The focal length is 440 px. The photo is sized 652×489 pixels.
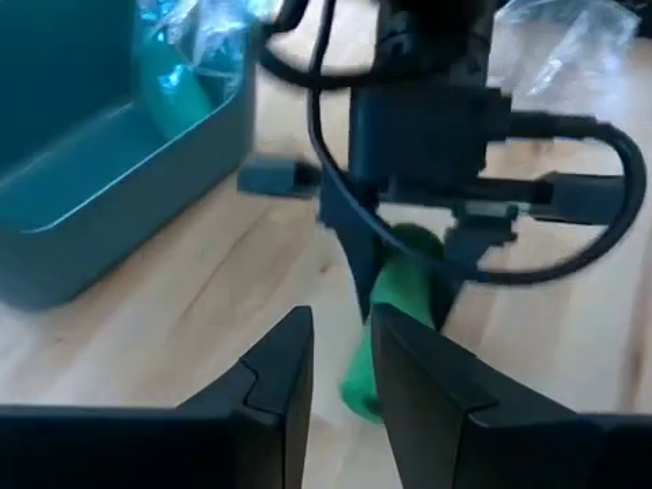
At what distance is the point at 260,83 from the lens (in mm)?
453

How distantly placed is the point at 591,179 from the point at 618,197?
13 millimetres

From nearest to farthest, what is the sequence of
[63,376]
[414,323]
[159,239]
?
1. [414,323]
2. [63,376]
3. [159,239]

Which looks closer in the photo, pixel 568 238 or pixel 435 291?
pixel 435 291

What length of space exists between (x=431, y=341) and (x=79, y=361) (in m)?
0.27

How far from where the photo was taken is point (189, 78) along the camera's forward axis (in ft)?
1.08

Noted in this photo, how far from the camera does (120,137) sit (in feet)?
1.28

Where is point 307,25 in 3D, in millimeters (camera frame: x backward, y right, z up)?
(-524, -23, 261)

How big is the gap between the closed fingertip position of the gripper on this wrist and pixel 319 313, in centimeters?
18.7

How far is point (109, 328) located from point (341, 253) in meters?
0.17

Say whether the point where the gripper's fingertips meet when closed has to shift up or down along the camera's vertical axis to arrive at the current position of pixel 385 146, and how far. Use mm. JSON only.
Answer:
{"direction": "up", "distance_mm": 60}

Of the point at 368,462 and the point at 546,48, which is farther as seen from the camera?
the point at 546,48

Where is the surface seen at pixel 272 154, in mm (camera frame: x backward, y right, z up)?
(-387, -48, 80)

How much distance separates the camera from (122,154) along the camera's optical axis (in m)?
0.38

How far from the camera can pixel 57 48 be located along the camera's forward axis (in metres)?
0.35

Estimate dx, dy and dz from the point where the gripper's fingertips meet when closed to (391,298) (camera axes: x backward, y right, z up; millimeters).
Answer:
(-107, 29, -6)

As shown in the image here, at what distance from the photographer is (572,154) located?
38.7cm

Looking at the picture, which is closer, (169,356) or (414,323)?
(414,323)

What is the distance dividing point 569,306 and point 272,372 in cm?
28.8

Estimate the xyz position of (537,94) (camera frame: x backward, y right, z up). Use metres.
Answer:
(-0.427, 0.198, 0.141)

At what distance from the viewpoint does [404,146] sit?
0.18m

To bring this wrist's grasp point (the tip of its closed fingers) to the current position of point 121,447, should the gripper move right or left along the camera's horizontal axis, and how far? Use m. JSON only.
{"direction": "left", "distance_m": 0.018}

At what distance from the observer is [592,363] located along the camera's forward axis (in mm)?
277

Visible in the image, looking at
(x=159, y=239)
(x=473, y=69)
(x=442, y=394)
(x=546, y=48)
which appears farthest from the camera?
(x=546, y=48)

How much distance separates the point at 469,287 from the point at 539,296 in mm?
46

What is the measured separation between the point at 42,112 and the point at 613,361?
1.525ft

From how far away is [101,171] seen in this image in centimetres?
36.7
